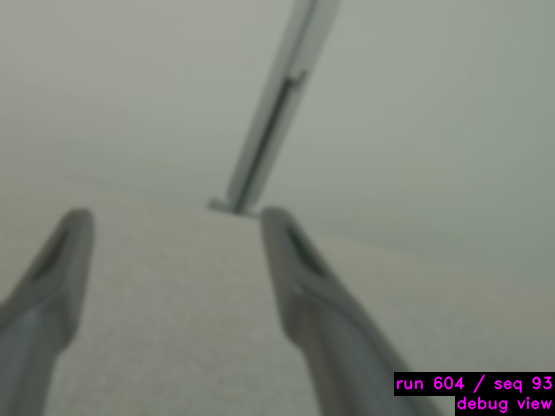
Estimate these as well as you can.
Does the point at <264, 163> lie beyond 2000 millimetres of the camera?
No.
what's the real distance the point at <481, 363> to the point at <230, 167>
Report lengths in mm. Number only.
513
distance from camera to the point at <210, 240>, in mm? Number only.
413
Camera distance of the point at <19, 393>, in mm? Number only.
58
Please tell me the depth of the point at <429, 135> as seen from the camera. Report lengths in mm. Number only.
821
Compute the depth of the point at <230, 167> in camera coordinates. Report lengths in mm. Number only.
794
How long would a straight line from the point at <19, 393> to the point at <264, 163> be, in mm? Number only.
744
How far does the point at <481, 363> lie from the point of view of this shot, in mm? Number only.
406
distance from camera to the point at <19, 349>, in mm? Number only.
63
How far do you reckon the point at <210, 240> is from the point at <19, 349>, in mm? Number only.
351
